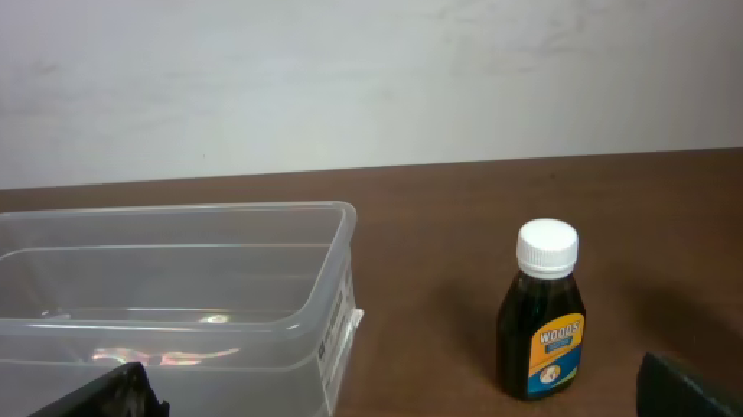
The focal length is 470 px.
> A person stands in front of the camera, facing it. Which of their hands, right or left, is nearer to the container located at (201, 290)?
right
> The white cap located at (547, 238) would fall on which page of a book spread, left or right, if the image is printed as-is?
right
